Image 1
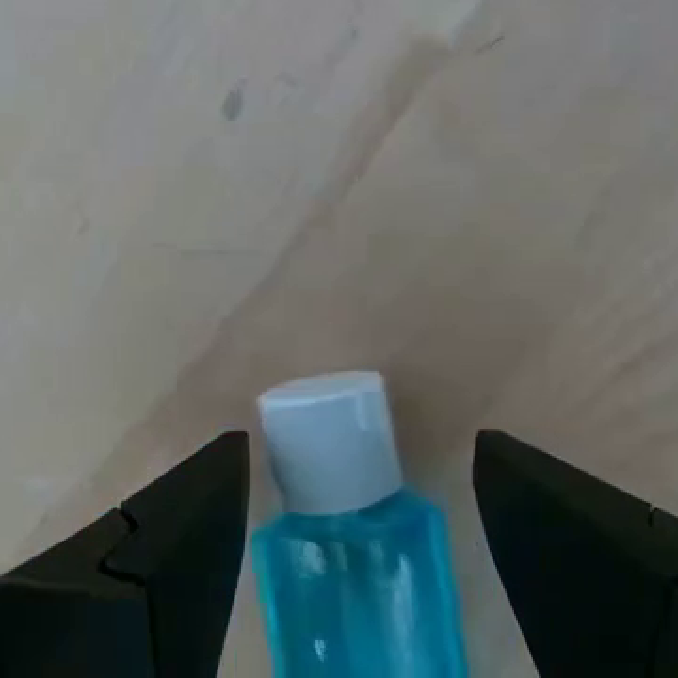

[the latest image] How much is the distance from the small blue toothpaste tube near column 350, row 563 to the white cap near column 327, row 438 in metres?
0.023

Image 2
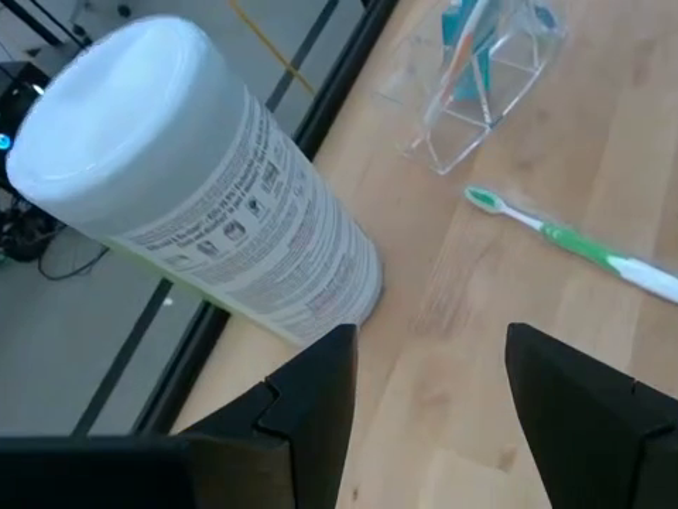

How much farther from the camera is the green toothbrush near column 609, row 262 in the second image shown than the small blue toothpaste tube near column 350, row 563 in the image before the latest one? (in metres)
0.185

